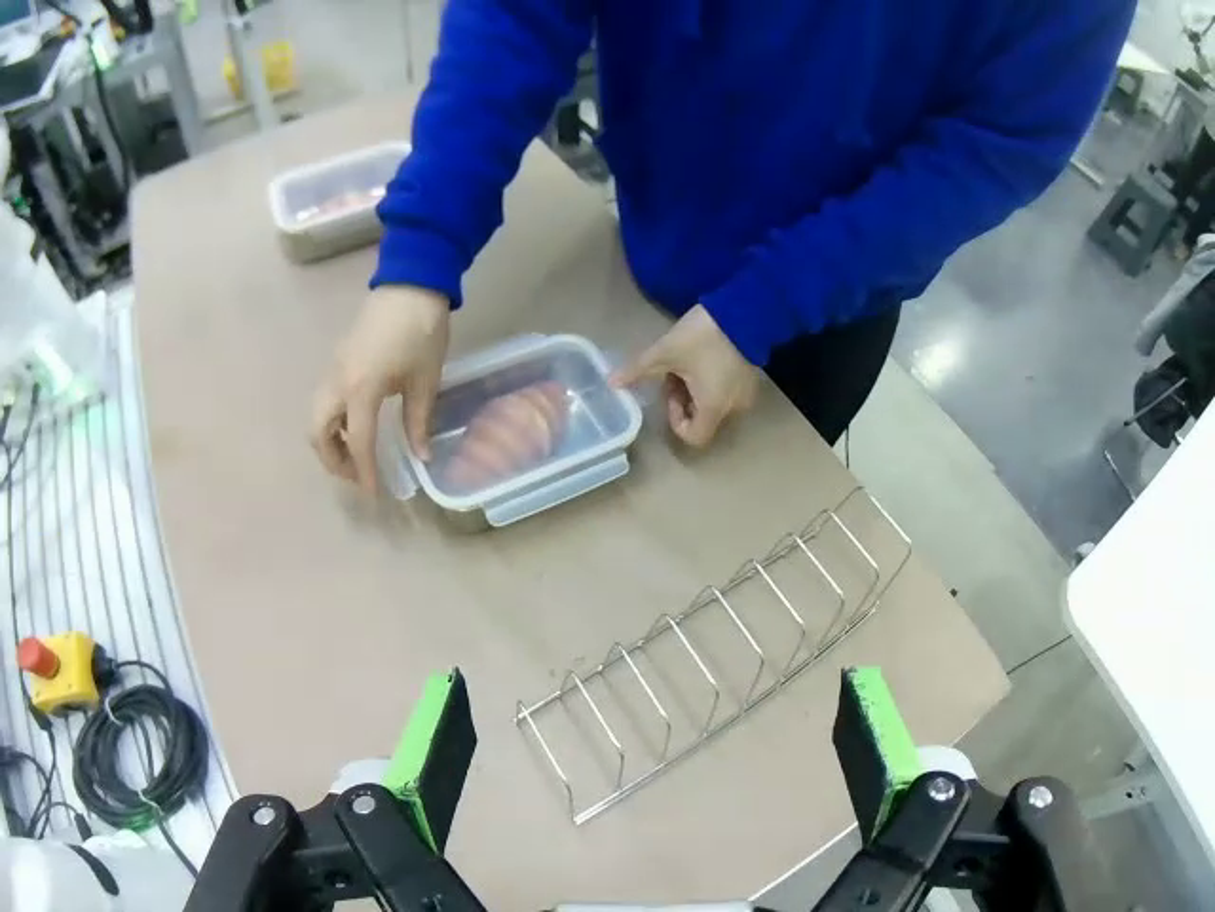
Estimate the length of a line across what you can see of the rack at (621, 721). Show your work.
True size: about 9.2 cm
Edges: (691, 603), (756, 706)
Size in pixels = sqrt((756 - 691)^2 + (706 - 603)^2) = 122 px
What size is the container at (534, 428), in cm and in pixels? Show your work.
True size: about 18.7 cm
Edges: (409, 472), (615, 389)
Size in pixels = sqrt((615 - 409)^2 + (472 - 389)^2) = 222 px
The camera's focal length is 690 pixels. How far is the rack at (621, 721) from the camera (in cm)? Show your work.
Distance from the camera = focal length * true size / size in pixels = 690 * 9.2 / 122 = 52.0 cm
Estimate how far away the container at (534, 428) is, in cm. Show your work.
Distance from the camera = focal length * true size / size in pixels = 690 * 18.7 / 222 = 58.1 cm
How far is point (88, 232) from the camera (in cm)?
194.4
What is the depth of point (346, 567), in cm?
56.4
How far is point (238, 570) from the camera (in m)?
0.569
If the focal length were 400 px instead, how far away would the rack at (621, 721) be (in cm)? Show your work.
Distance from the camera = focal length * true size / size in pixels = 400 * 9.2 / 122 = 30.2 cm
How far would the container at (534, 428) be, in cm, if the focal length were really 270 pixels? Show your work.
Distance from the camera = focal length * true size / size in pixels = 270 * 18.7 / 222 = 22.7 cm
